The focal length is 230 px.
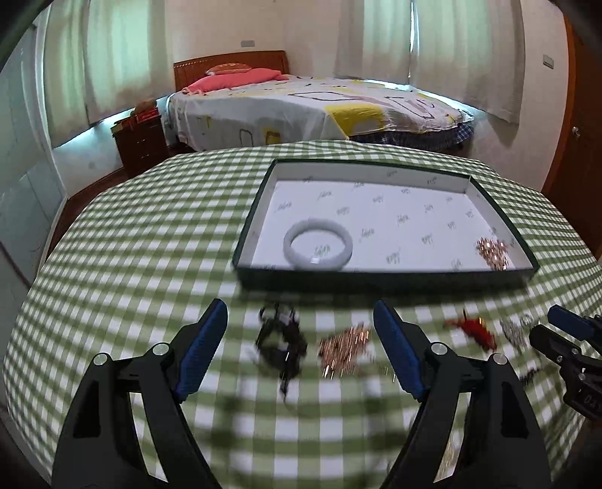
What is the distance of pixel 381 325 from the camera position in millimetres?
101

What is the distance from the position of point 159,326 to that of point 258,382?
0.103 meters

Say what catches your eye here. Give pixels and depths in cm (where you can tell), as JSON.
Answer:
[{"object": "gold pearl brooch", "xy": [493, 254], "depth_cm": 20.6}, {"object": "bed", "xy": [301, 109], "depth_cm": 54.8}, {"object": "white bangle", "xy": [320, 225]}, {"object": "shallow green tray", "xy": [376, 277], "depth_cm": 17.1}]

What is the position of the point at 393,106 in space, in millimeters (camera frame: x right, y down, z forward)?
(355, -528, 736)

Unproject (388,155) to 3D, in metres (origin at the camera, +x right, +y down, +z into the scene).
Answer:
(0.167, -0.169, 0.401)

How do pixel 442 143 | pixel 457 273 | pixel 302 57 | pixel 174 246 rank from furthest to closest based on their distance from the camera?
pixel 302 57, pixel 442 143, pixel 174 246, pixel 457 273

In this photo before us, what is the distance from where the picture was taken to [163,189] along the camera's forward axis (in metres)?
0.357

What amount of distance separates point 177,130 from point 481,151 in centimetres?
243.6

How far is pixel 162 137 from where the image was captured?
1604 mm

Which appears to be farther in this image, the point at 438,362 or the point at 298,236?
the point at 298,236

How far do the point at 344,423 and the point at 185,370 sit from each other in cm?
11.4

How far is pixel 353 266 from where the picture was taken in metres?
0.217

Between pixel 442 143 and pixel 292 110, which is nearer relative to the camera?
pixel 292 110

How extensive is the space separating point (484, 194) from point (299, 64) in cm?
277.1

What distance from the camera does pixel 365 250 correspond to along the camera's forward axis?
0.233 metres

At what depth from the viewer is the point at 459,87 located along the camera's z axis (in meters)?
1.049

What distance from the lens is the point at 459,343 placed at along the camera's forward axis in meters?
0.150

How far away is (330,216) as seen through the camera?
27.7cm
